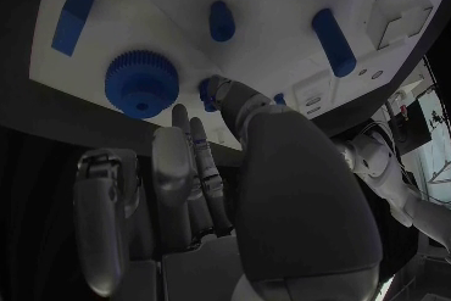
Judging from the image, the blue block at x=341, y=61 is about 4.0 centimetres long.
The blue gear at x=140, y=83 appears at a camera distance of 10.6 centimetres.
